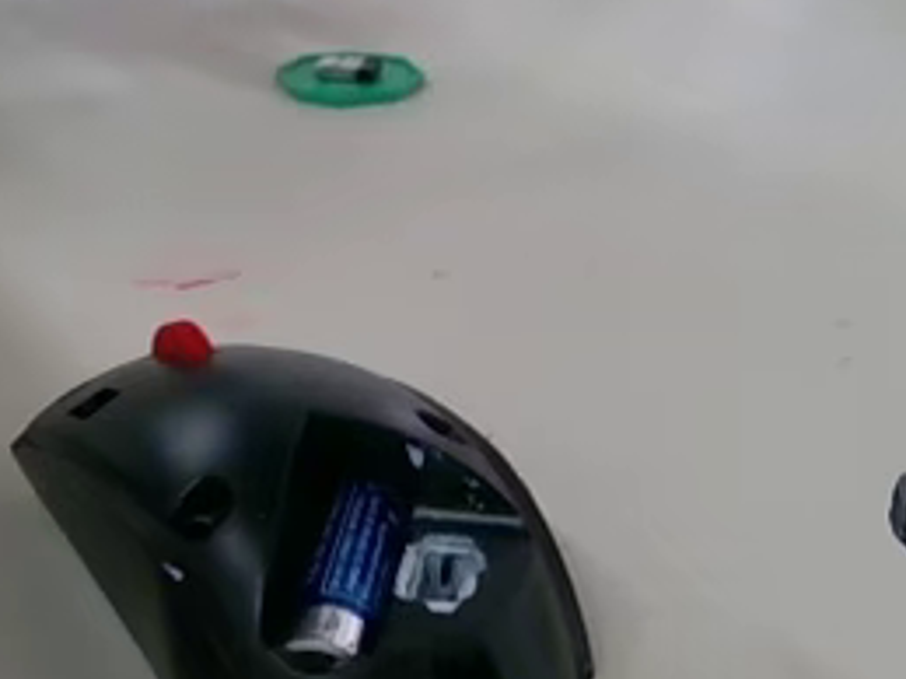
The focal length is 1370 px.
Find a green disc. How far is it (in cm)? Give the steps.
Pixel: (323, 78)
Opposite edges: (278, 78), (425, 78)
Apparent size = 425 - 278 = 147 px
True size ≈ 4.7 cm
Distance from the camera = focal length * true size / apparent size = 1370 * 4.7 / 147 = 43.8 cm
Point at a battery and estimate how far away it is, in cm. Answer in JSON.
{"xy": [355, 565], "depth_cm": 19.1}
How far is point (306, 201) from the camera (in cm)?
36.3
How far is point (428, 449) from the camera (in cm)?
20.3
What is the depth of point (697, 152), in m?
0.385
